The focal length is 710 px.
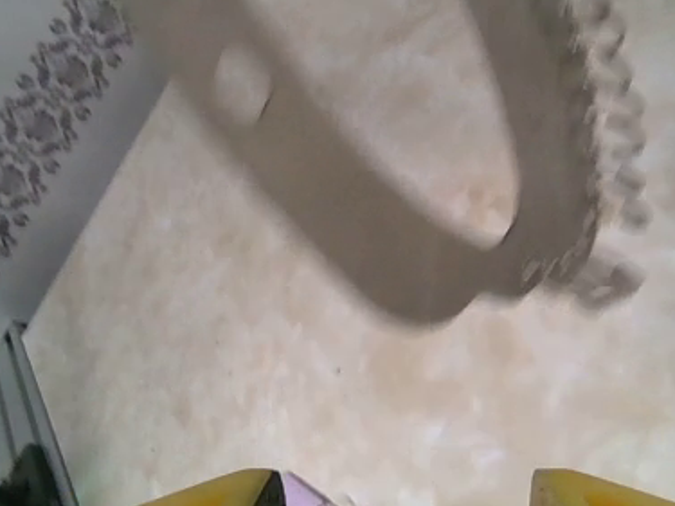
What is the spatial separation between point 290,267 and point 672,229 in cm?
21.6

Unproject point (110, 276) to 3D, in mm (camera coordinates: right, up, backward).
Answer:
(-181, -18, -588)

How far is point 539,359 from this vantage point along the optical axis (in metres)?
0.25

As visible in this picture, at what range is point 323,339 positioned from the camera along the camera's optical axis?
1.130 ft

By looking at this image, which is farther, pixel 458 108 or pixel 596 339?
pixel 458 108

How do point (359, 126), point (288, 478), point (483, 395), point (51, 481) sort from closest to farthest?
point (483, 395) → point (288, 478) → point (359, 126) → point (51, 481)

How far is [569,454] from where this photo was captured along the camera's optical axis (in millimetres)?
224

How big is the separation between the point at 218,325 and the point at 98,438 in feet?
0.43

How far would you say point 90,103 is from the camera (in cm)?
70.3

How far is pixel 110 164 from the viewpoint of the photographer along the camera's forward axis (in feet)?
2.39

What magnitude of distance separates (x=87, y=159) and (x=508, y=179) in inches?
20.95

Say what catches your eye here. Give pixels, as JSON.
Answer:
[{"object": "keyring", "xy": [368, 231]}]

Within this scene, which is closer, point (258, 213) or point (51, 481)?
point (258, 213)

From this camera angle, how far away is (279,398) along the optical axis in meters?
0.35

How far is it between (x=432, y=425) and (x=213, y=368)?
0.570 feet

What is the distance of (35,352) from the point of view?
647 millimetres

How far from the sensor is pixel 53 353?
61.3 cm

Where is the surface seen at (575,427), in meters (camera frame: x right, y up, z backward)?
(0.077, -0.057, -0.226)
